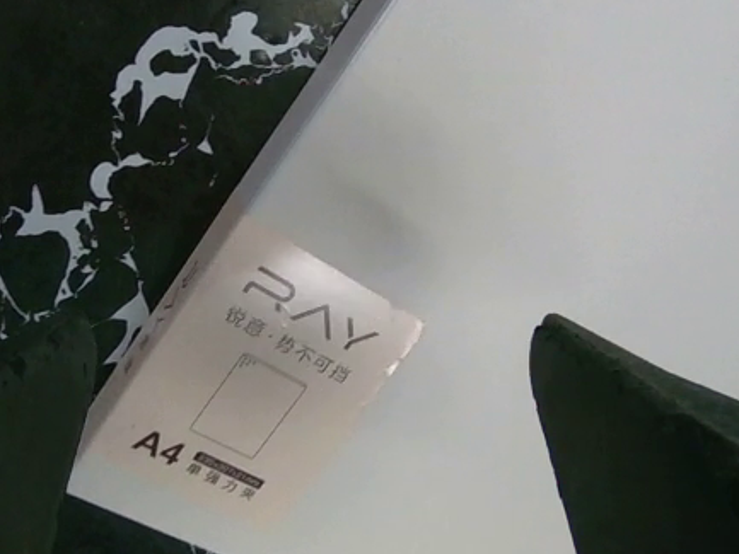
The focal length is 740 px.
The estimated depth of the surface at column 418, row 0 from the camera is 18.1 centimetres.
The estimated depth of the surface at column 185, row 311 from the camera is 18.6 centimetres.
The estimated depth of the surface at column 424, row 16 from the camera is 18.3 centimetres.
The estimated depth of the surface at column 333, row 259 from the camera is 19.6 centimetres.
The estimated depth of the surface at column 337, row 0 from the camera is 18.3 centimetres.
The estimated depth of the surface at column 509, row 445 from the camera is 23.8 centimetres.
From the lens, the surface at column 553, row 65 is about 19.5 centimetres away.
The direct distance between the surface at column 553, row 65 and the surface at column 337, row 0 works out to 5.9 centimetres.
